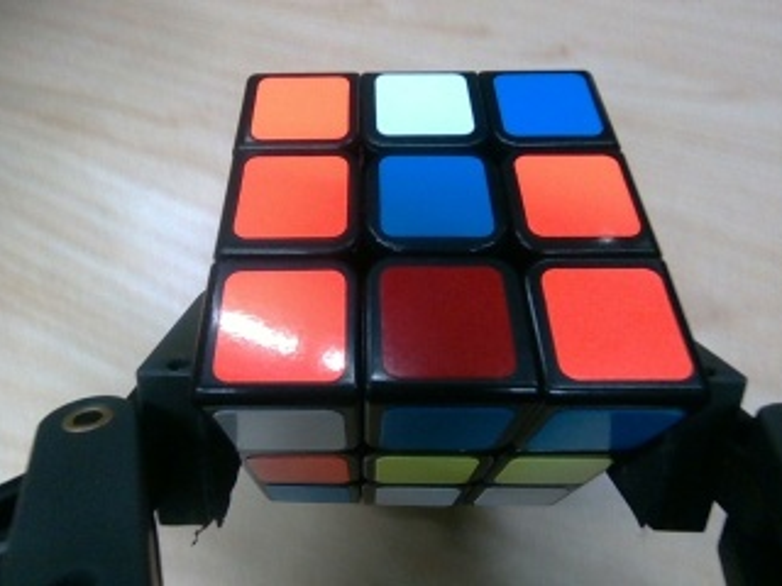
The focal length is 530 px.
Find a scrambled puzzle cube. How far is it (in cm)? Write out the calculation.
Location: (448, 347)
Opposite edges: (208, 288), (673, 288)
Size in the image = 673 - 208 = 465 px
Actual size ≈ 5.0 cm
Depth = focal length × actual size / size in the image = 530 × 5.0 / 465 = 5.7 cm
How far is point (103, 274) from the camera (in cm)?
15.7
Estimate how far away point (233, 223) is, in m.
0.062
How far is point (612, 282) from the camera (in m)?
0.057
